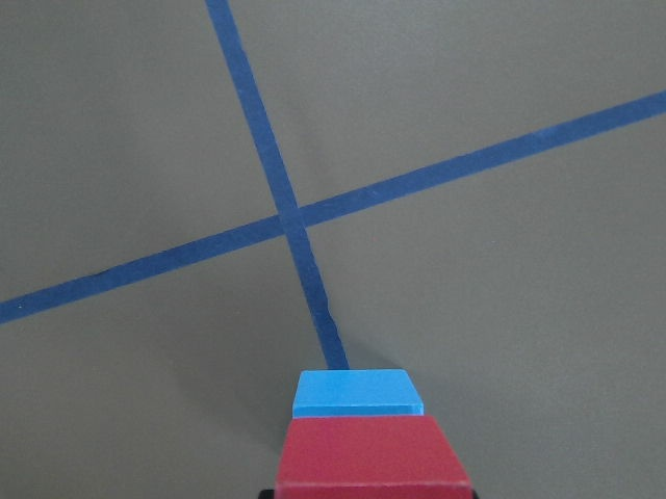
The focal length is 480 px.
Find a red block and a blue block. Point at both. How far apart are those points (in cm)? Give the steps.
Red block: at (369, 457), depth: about 13.3 cm
Blue block: at (359, 393), depth: about 19.3 cm
Offset in the image plane: about 0.0 cm
Depth offset = 19.3 - 13.3 = 6.0 cm
Total distance = sqrt(offset in the image plane^2 + depth offset^2) = sqrt(0.0^2 + 6.0^2) = 6.0 cm
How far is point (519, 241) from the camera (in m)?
0.229
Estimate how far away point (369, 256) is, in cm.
22.9
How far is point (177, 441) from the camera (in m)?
0.232
